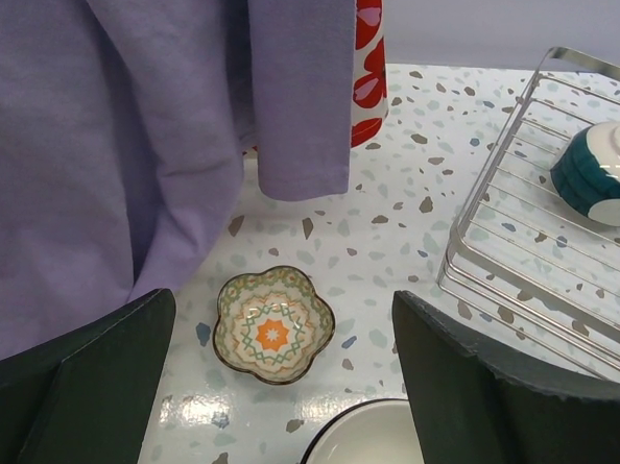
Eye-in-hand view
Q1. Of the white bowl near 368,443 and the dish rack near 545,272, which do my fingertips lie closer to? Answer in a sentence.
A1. Among the white bowl near 368,443 and the dish rack, the end effector's fingertips are closer to the white bowl.

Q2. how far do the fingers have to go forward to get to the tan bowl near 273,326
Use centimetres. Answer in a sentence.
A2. The fingertips would draw even with the tan bowl near 273,326 after a forward move of 9.8 centimeters.

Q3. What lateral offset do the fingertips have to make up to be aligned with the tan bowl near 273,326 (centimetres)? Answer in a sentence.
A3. The left-right offset of the tan bowl near 273,326 with respect to the end effector is 1.9 centimeters to the left.

